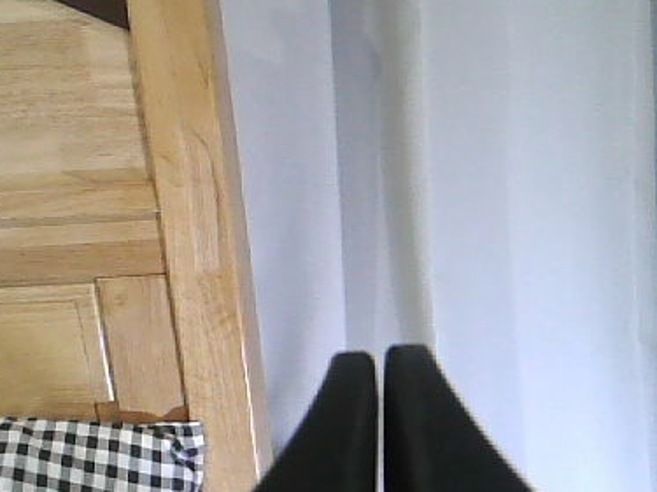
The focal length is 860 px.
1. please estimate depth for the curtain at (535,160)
32.7 in
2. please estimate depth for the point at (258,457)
33.1 in
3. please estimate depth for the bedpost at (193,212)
29.5 in
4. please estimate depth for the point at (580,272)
33.6 in
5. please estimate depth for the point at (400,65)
30.7 in
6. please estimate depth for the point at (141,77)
28.2 in
